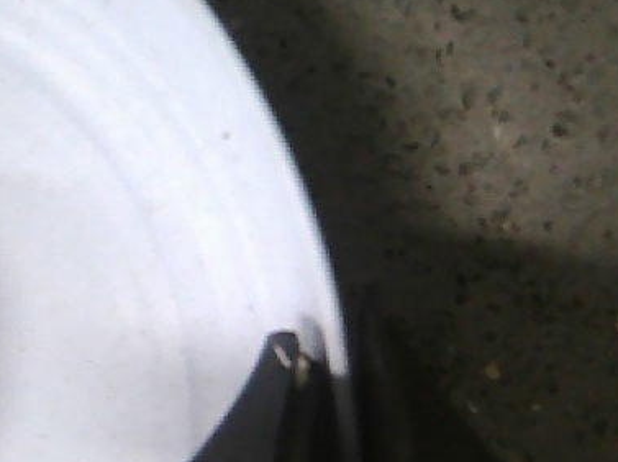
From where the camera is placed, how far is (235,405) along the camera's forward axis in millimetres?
94

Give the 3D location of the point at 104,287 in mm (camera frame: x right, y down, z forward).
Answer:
(-36, 10, 144)

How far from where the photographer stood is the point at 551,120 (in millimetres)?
129

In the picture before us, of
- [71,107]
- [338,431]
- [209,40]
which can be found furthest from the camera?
[71,107]

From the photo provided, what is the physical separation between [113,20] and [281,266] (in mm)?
49

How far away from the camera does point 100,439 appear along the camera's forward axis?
0.477ft

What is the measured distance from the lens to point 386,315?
13.7cm

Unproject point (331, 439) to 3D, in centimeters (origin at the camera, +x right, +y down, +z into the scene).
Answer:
(0.3, 2.3, 9.1)

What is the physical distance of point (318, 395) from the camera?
0.316 feet

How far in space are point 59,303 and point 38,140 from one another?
30 millimetres

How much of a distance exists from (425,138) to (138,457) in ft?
0.241

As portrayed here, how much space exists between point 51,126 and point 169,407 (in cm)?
5.4

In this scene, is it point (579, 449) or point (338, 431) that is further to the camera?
point (579, 449)

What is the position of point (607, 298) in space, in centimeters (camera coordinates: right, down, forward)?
(4.7, 1.1, 12.9)

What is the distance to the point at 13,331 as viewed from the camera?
5.93 inches

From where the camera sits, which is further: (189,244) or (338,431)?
(189,244)

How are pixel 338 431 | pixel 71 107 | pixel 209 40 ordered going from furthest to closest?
pixel 71 107 → pixel 209 40 → pixel 338 431

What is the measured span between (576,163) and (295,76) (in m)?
0.049

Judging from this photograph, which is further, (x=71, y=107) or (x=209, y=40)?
(x=71, y=107)

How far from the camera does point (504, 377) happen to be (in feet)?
0.439

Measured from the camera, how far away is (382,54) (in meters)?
0.136

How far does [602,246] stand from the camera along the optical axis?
128 millimetres

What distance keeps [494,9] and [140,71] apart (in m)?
0.059
